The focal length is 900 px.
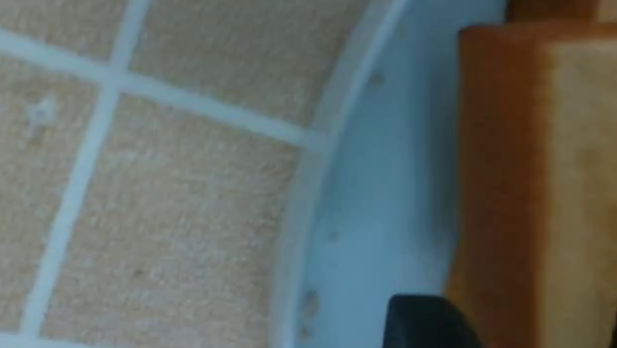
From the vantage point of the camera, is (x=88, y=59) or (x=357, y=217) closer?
(x=88, y=59)

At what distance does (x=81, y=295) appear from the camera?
12.6 centimetres

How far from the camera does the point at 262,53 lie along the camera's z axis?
0.13 metres

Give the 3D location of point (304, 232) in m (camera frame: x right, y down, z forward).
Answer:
(-0.001, 0.009, 0.134)

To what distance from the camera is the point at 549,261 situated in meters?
0.13

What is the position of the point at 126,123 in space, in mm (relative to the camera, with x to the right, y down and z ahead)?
(-25, -7, 123)

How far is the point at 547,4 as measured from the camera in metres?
0.14

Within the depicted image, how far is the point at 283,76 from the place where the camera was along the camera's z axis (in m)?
0.14

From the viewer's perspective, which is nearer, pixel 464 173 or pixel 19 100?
pixel 19 100

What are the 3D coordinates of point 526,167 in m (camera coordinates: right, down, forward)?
(0.029, -0.001, 0.126)

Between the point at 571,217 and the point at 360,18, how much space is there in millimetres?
42

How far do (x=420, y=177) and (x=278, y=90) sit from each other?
2.9cm

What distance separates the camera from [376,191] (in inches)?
5.62

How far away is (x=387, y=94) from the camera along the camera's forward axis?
0.14 meters

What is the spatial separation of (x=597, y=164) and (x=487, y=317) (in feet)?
0.10

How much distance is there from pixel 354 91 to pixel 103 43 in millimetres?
38

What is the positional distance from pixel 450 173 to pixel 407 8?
2.9cm

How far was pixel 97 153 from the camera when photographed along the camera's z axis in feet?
0.40

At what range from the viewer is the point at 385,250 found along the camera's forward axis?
0.484ft
